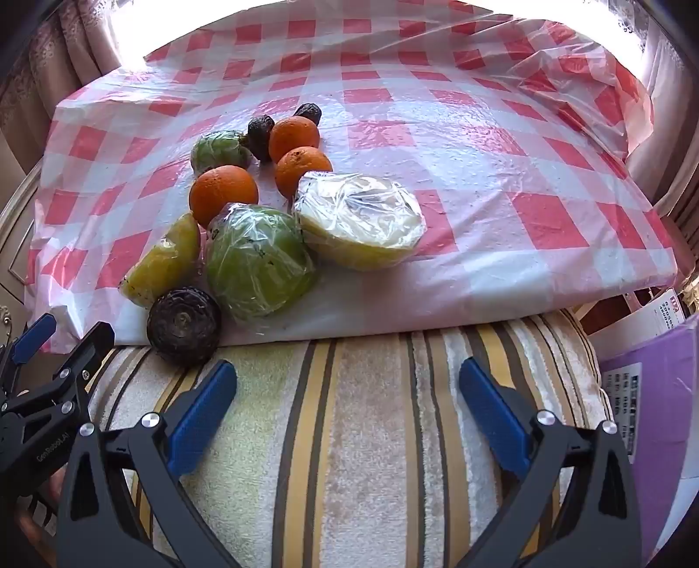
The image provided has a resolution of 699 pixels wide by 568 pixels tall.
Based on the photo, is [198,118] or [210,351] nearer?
[210,351]

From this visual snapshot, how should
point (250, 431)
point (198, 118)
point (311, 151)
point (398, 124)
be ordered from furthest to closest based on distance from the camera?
point (198, 118) > point (398, 124) > point (311, 151) > point (250, 431)

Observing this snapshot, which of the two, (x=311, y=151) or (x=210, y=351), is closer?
(x=210, y=351)

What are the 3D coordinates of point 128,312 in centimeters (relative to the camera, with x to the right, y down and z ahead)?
(-15.4, 1.7, 14.2)

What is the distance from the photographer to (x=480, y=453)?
77 millimetres

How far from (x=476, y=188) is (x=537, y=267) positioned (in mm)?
72

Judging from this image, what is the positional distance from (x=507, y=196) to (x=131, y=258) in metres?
0.296

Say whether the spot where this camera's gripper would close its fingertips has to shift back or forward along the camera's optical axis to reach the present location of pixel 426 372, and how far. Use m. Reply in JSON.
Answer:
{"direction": "back", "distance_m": 0.020}

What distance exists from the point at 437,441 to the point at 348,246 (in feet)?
0.273

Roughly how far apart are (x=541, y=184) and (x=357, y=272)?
17.8cm

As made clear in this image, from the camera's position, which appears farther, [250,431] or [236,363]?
[236,363]

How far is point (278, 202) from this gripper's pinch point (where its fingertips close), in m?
0.116

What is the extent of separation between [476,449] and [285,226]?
12.6 cm

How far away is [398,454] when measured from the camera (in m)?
0.082

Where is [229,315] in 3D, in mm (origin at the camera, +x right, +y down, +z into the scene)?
(-60, 14, 126)

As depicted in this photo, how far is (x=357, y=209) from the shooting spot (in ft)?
0.381

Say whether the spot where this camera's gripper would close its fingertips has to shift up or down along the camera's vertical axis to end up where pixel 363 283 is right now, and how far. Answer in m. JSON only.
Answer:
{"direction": "up", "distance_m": 0.039}

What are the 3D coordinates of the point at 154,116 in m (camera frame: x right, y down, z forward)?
(-0.321, -0.284, 0.291)

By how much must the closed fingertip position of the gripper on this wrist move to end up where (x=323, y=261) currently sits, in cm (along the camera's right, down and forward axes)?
(-1.4, -5.1, 1.6)

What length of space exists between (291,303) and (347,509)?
0.311 feet

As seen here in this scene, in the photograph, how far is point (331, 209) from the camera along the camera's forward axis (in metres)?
0.112

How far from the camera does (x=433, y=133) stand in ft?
0.688

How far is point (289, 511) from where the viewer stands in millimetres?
69

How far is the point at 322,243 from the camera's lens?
109 millimetres

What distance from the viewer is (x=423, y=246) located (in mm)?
146

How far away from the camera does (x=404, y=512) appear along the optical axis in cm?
6.7

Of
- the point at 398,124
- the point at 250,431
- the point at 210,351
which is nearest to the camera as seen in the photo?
the point at 250,431
